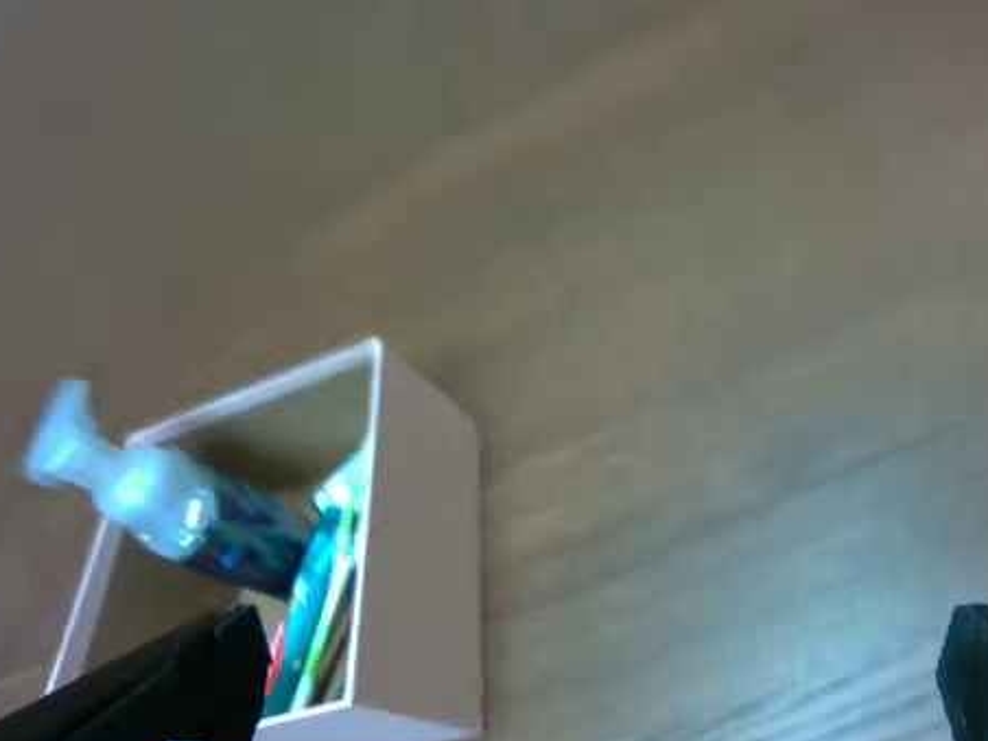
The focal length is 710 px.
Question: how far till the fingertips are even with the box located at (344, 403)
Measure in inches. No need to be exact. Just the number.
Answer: 12

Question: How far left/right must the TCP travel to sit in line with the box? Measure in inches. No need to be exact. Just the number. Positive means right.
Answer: -6

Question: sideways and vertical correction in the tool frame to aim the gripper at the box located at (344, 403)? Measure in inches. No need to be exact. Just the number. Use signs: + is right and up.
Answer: -6, -4

